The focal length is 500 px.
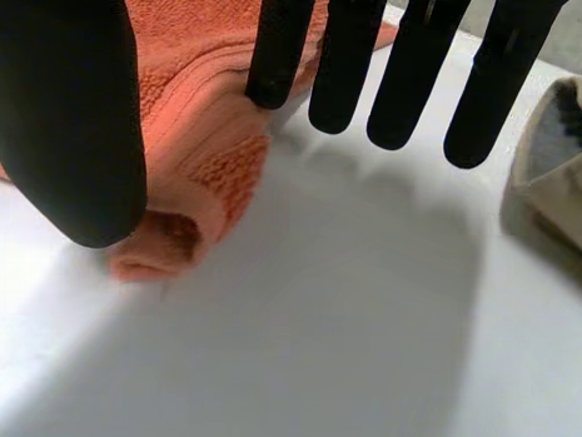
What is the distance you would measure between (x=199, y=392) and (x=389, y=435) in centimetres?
5.3

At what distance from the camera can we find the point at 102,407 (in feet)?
0.401

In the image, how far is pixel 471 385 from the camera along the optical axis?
5.90 inches

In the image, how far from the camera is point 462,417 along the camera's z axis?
0.142m

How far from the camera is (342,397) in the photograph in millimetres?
138

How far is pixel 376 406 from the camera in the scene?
13.9 centimetres

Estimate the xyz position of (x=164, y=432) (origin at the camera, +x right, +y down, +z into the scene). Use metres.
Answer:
(-0.031, 0.053, 0.122)

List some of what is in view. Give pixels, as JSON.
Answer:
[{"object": "orange towel", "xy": [190, 40]}]

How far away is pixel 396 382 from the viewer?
145 mm

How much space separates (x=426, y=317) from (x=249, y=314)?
0.058 m

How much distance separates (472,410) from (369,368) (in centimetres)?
3.2

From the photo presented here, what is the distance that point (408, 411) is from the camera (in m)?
0.140

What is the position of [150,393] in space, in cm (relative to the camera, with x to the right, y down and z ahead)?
(-3.6, 4.5, 12.7)

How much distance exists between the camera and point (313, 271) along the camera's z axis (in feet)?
0.537

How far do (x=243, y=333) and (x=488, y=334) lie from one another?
0.267 ft
